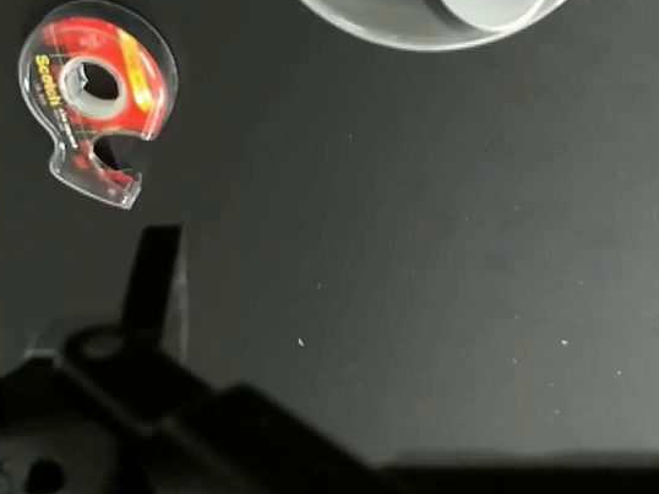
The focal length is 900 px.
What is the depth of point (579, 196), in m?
0.38
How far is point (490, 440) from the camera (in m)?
0.46
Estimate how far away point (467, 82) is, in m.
0.36
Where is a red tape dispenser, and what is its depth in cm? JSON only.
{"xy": [98, 70], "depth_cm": 38.7}
